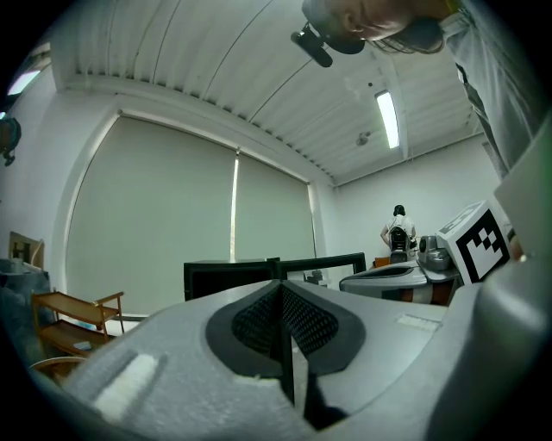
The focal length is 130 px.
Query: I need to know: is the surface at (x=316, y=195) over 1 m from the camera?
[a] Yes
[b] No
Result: [a]
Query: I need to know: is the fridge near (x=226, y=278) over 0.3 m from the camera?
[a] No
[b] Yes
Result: [b]
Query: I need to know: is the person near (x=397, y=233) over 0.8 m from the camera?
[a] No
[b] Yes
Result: [b]
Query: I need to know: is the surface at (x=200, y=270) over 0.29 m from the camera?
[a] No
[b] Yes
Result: [b]
